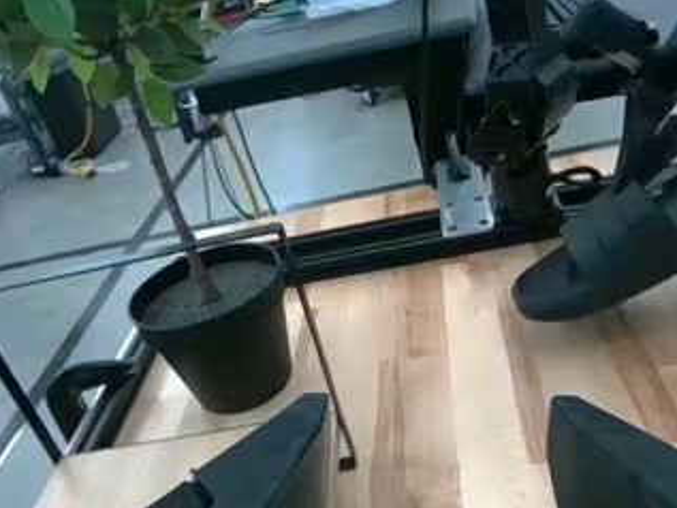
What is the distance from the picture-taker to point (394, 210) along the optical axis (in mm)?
768

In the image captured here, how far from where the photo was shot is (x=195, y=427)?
53.9 cm

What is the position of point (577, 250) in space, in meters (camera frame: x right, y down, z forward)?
(0.173, -0.002, 0.492)

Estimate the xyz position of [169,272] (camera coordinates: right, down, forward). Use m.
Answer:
(-0.133, 0.015, 0.557)

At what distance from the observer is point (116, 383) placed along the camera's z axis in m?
0.59

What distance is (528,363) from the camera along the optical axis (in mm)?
502

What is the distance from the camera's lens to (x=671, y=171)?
1.517 feet

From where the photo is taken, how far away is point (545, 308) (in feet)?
1.67

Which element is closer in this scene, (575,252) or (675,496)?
(675,496)

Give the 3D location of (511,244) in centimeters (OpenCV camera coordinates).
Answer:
(16.6, -0.9, 65.6)

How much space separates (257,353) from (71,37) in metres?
0.25

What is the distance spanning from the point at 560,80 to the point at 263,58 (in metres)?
0.53

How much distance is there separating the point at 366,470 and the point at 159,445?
5.44 inches

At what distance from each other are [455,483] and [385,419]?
0.273 feet

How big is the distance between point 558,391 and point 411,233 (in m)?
0.27

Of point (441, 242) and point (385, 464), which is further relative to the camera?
point (441, 242)

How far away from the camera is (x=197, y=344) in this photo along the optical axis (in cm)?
49.4

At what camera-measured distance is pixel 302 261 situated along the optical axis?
704 millimetres

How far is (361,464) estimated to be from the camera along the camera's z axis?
458mm

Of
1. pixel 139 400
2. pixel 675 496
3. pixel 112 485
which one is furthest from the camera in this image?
pixel 139 400

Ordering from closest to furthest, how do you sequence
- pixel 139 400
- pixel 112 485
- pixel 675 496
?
pixel 675 496 < pixel 112 485 < pixel 139 400

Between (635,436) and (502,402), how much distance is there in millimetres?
405
